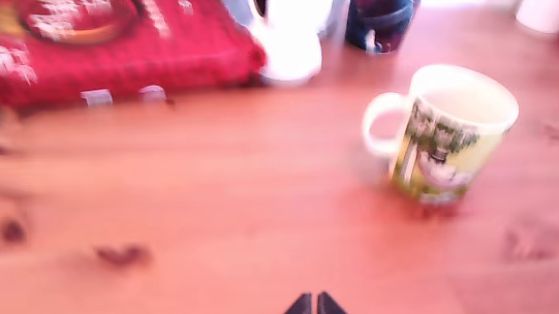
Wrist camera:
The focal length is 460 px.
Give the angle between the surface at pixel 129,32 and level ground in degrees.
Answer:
2
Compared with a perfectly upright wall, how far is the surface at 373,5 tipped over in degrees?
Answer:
0
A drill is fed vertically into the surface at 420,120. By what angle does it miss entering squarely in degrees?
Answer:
84
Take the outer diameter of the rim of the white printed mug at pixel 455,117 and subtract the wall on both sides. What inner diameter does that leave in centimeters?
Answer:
7.6
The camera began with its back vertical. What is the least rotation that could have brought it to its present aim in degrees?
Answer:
39
